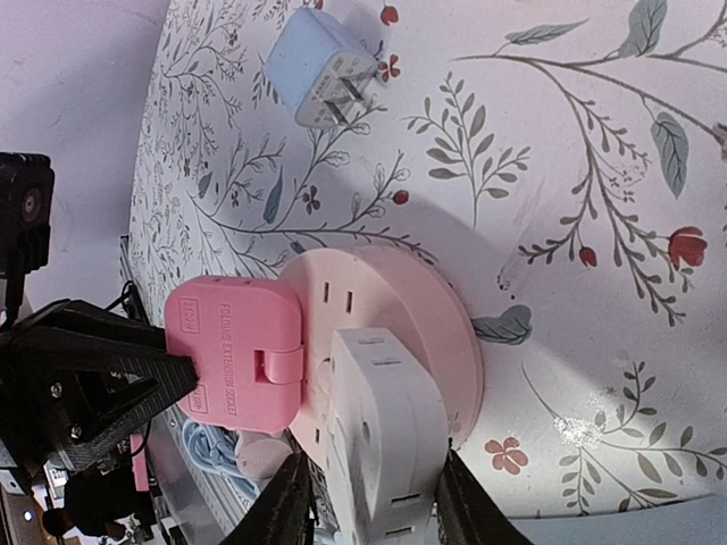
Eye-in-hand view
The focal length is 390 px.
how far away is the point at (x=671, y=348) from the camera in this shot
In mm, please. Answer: 84
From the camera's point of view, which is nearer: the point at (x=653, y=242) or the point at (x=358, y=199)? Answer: point at (x=653, y=242)
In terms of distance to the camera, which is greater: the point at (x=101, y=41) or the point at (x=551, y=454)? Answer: point at (x=101, y=41)
